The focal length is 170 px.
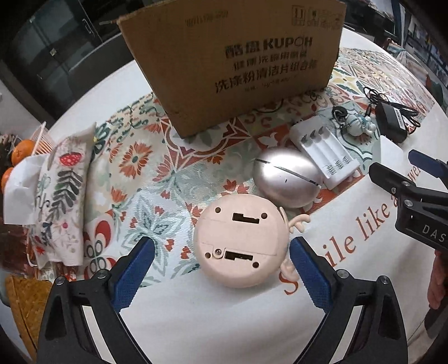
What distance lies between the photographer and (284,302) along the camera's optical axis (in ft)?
0.38

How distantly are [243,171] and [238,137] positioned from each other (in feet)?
0.14

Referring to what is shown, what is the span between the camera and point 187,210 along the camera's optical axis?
16.0 centimetres

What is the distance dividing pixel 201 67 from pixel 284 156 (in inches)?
4.02

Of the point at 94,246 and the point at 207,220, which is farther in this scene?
the point at 94,246

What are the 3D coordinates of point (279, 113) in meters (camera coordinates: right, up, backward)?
(0.068, 0.092, -0.184)

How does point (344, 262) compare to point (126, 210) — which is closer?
point (344, 262)

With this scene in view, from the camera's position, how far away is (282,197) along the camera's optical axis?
5.04 inches

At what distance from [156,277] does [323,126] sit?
9.16 inches

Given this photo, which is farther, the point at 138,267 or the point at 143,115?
the point at 143,115

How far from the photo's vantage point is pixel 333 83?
0.643 ft

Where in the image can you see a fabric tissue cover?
(60, 195)

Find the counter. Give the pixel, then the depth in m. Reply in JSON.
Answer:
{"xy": [224, 322], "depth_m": 0.117}

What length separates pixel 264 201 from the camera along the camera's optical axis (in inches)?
4.71

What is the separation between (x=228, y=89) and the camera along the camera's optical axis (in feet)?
0.49

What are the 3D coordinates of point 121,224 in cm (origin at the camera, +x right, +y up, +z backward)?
(-11.2, -3.8, -16.6)

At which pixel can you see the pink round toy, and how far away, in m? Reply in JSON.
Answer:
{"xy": [240, 241], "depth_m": 0.109}

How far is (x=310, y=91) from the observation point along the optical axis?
0.621 ft

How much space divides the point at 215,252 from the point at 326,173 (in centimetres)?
12.0

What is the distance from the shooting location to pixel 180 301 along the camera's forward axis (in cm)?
13.0
